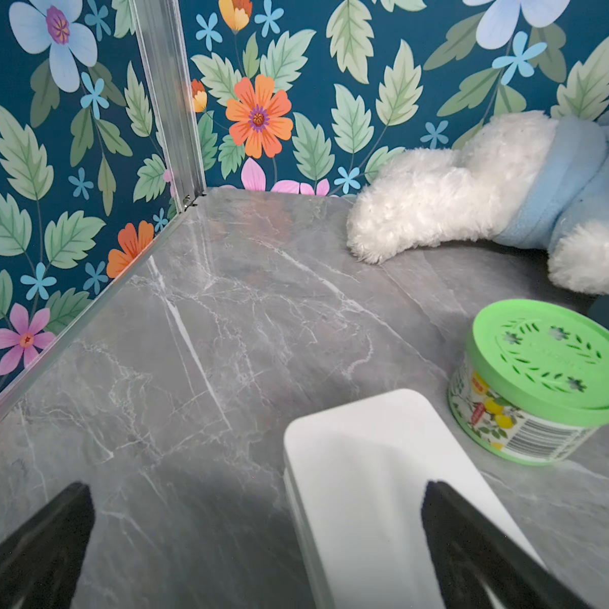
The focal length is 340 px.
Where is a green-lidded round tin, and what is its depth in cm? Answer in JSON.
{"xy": [549, 379], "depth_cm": 15.7}
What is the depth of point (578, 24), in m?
0.303
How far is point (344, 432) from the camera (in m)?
0.144
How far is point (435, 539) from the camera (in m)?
0.090
